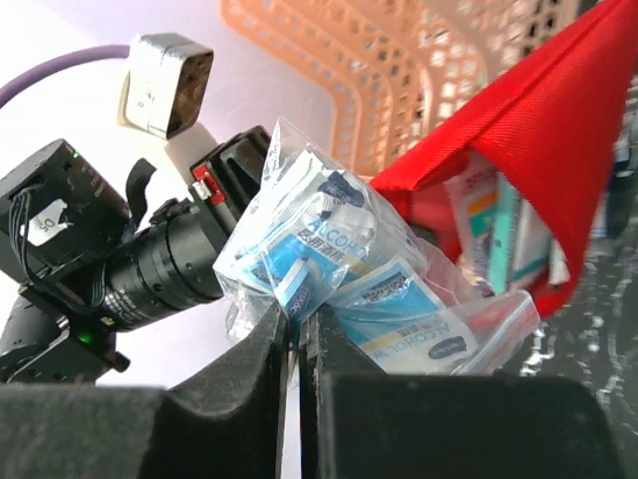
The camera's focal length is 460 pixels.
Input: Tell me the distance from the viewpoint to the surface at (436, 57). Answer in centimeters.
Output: 47.4 cm
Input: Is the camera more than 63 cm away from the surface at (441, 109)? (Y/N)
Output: N
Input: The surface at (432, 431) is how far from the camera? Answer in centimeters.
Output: 3.1 cm
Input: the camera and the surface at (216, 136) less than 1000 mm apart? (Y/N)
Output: Y
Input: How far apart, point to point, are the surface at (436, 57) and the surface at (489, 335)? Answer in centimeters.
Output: 39.3 cm
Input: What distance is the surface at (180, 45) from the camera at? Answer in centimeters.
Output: 21.7 cm
